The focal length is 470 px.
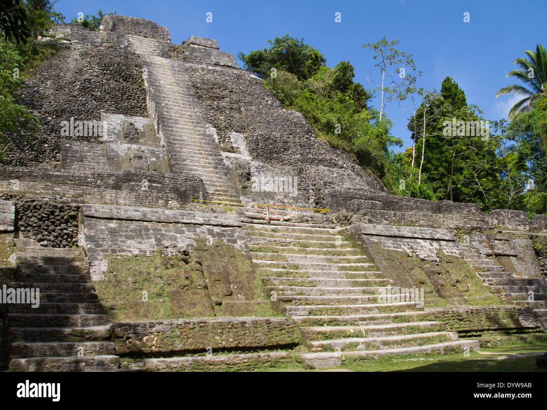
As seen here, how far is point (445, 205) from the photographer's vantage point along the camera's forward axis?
50.2ft

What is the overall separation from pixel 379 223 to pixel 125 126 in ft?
29.9

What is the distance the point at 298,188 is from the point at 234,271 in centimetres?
750

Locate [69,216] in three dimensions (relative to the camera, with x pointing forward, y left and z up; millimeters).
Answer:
(8998, 3915, -226)

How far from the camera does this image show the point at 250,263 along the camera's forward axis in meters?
8.86

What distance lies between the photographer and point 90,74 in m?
17.9

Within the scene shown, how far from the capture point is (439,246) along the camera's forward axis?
39.7 feet

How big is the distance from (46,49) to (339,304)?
1613 centimetres

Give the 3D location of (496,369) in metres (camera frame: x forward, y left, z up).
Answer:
(6.66, -3.16, -2.34)

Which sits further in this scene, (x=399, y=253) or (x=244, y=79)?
(x=244, y=79)

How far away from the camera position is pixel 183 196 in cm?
1142

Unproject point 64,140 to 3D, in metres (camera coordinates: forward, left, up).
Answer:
(14.23, 6.32, 1.97)

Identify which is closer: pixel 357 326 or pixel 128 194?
pixel 357 326

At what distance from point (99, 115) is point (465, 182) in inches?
752

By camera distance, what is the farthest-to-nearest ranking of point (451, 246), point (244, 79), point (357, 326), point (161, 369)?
point (244, 79)
point (451, 246)
point (357, 326)
point (161, 369)

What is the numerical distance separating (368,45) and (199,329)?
22.3 meters

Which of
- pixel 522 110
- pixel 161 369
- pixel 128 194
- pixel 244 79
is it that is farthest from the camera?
pixel 522 110

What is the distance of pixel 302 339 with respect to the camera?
7296 mm

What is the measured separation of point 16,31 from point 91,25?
74.0ft

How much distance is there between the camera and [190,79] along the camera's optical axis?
20489mm

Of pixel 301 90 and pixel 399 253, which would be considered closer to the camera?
pixel 399 253

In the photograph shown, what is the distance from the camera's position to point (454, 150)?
81.5ft
